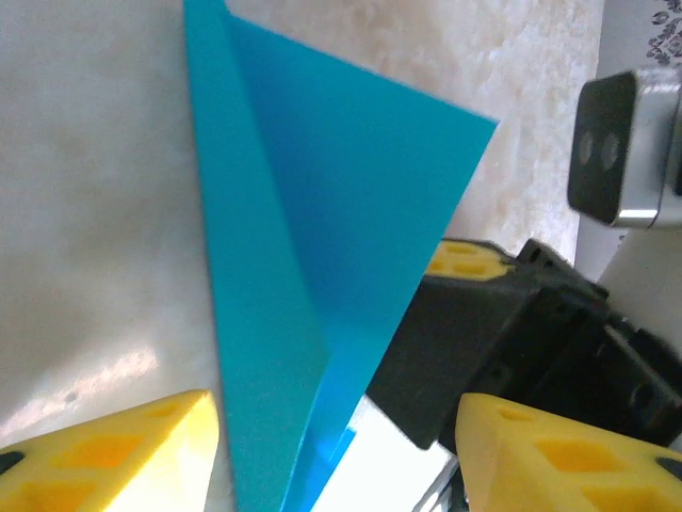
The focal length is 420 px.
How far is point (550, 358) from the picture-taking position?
4.68 inches

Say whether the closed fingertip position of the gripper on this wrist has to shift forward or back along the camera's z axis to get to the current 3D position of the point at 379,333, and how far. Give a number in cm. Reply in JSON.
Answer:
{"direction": "forward", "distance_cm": 1.9}

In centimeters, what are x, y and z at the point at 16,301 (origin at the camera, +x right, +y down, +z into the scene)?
(-7.1, 0.9, 9.3)

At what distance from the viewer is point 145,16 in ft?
0.34

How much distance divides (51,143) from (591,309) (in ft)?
0.46

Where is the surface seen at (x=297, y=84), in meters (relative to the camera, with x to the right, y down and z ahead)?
(-0.009, -0.043, 0.102)

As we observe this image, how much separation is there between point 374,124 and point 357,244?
30mm

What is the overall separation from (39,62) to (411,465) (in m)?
0.27

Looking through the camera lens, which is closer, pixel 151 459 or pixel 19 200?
pixel 151 459

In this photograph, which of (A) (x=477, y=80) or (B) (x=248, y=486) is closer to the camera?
(B) (x=248, y=486)

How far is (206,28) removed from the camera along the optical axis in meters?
0.10

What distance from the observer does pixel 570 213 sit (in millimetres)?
480

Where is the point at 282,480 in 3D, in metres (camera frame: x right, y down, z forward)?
(-0.015, 0.066, 0.124)

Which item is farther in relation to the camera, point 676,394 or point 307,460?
point 307,460

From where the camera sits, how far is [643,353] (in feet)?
0.35

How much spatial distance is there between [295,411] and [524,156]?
0.30 m

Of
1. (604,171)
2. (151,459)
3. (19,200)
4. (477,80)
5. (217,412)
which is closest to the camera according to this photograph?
(151,459)

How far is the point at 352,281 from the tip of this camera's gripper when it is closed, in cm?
3.3

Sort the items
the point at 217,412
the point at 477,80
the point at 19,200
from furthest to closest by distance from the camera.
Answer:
the point at 477,80 > the point at 217,412 > the point at 19,200

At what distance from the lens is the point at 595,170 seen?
12.5cm

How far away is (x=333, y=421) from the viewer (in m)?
0.12

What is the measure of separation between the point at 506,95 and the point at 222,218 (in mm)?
246

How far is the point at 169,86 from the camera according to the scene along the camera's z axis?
0.11 metres

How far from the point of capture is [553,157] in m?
0.39

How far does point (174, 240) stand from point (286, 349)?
0.145ft

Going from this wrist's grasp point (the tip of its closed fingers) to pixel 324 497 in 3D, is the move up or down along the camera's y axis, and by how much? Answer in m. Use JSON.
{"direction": "down", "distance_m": 0.078}

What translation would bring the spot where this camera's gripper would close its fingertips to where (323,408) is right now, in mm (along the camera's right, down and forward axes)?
(-4, 10, 30)
